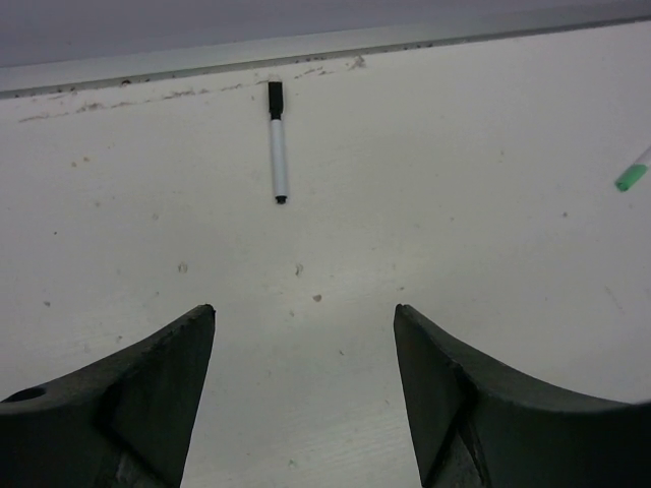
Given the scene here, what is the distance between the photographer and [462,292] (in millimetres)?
341

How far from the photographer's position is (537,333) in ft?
1.135

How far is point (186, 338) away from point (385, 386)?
232 mm

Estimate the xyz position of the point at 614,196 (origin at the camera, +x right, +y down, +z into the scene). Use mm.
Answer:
(276, -49, 382)

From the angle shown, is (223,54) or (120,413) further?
(223,54)

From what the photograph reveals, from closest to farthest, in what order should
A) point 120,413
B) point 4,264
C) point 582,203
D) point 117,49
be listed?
1. point 120,413
2. point 4,264
3. point 117,49
4. point 582,203

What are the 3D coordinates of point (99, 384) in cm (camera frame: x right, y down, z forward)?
(-4.7, 2.8, 7.9)

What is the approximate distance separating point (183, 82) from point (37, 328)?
22.2 cm

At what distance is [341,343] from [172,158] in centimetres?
20.2

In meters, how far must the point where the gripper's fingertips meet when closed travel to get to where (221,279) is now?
0.180

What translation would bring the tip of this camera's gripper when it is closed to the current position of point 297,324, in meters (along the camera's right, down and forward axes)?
(-0.019, 0.037, 0.166)

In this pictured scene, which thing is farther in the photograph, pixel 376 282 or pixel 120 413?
pixel 376 282

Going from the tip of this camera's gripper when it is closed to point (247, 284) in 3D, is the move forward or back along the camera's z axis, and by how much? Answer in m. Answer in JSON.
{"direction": "forward", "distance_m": 0.164}

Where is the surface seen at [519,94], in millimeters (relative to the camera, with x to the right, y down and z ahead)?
(183, -149, 383)

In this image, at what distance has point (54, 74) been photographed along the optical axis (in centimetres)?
31.9

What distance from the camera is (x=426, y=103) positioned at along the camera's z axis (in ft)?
1.199

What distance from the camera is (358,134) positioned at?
0.349 metres

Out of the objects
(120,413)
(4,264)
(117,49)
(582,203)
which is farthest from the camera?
(582,203)

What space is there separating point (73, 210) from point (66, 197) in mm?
12

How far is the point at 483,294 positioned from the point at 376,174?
0.140m

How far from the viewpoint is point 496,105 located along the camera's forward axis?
377 millimetres

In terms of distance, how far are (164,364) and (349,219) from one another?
9.71 inches

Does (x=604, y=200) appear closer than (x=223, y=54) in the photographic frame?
No

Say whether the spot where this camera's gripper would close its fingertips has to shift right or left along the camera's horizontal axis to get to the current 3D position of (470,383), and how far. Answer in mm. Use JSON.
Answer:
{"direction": "right", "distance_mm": 36}

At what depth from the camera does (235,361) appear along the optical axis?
30.2 centimetres

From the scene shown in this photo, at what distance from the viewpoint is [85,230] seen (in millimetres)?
299

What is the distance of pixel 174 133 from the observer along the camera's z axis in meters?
0.323
